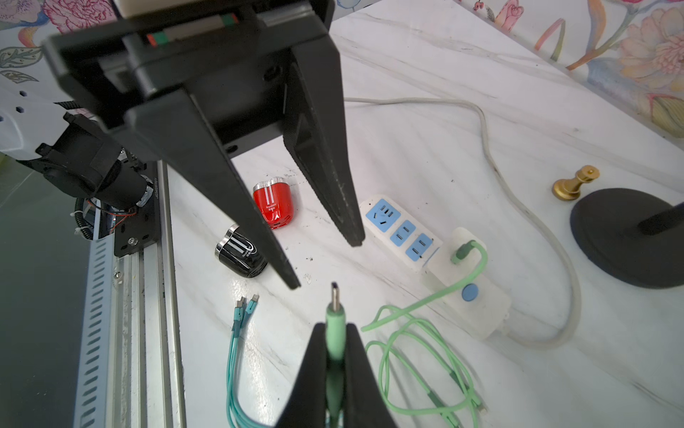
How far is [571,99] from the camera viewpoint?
14.98 inches

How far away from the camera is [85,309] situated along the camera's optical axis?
346mm

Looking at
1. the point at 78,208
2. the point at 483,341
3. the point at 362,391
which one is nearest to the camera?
the point at 362,391

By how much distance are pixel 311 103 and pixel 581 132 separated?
463mm

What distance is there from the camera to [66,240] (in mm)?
408

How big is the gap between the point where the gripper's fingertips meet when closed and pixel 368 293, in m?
0.21

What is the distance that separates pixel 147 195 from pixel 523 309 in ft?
1.83

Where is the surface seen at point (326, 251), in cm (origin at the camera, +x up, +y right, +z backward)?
(-6.0, -1.0, -33.1)

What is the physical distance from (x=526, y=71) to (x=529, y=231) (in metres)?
0.29

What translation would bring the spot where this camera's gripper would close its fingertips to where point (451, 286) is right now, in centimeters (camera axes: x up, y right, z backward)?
(-1.6, 10.4, -11.7)

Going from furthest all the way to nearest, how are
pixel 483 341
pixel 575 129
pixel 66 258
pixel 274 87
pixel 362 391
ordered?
pixel 66 258 > pixel 575 129 > pixel 483 341 > pixel 274 87 > pixel 362 391

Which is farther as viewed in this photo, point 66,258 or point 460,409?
point 66,258

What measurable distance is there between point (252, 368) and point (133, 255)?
26.1 cm

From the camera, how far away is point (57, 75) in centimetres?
6.5

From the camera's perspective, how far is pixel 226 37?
0.08 m

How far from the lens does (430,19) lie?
20.91 inches

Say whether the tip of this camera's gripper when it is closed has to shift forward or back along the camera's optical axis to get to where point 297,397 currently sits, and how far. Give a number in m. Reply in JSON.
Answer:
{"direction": "back", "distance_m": 0.033}

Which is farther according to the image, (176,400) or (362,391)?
(176,400)

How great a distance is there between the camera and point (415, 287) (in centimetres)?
29.3

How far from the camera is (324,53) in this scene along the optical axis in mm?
89

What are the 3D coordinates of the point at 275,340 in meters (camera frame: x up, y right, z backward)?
(-0.153, -0.071, -0.290)

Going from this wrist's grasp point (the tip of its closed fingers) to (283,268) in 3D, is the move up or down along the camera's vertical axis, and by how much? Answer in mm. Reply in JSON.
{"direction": "up", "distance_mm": 29}

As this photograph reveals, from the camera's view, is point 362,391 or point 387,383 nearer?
point 362,391

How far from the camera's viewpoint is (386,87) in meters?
0.46

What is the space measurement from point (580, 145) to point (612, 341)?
0.798 ft

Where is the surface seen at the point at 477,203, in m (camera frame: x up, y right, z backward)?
(0.002, 0.198, -0.329)

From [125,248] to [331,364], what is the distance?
1.456 ft
